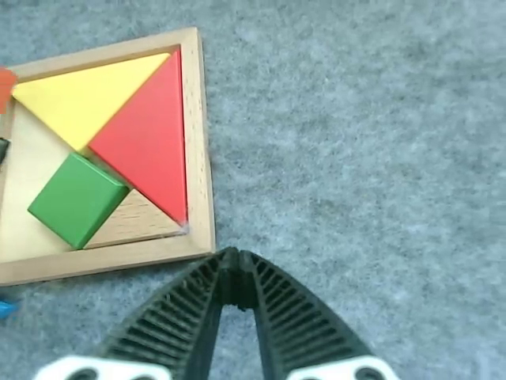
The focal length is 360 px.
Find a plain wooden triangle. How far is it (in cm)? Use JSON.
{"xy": [137, 221], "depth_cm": 15.3}
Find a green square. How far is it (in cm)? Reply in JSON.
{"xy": [80, 197], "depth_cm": 16.2}
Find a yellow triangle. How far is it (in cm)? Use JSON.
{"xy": [76, 102], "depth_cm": 17.8}
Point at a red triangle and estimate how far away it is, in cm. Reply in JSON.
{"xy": [141, 142], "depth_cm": 16.5}
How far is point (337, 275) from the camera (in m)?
0.14
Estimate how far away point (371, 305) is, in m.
0.14
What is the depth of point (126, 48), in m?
0.18
